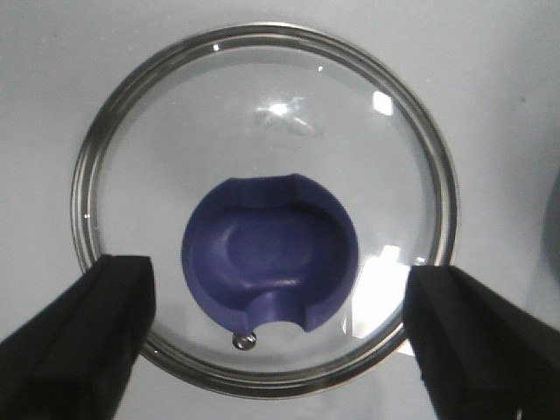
### Calculate the distance from the spot at (35,188) to the spot at (267,293). (Unit: inches)
approx 4.9 inches

### Estimate the real-world distance between the spot at (350,194) and the spot at (206,381). (Unit: inches)
About 4.5 inches apart.

### Please identify which of the spot at (168,58) and the spot at (267,293) is nearest the camera.
That's the spot at (267,293).

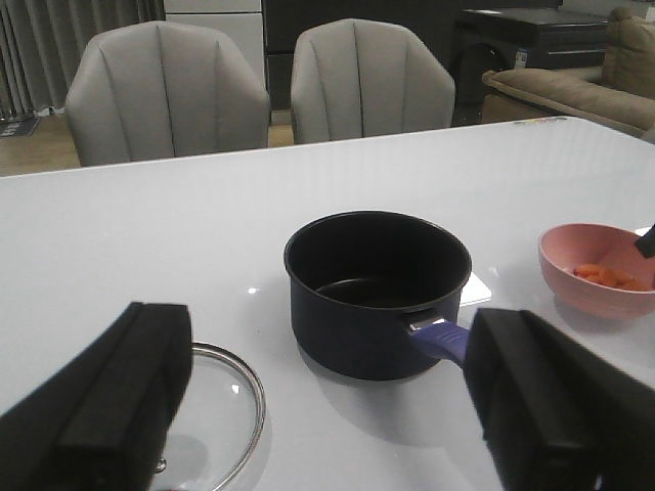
### Calculate the distance from the spot at (217,233) to the spot at (93,226). (Unit: inches)
approx 6.7 inches

### Estimate the real-world distance between the spot at (173,196) and the spot at (115,216). (Unit: inches)
About 3.6 inches apart.

### Please identify which of the spot at (606,426) and the spot at (217,233) is nearest the camera.
That's the spot at (606,426).

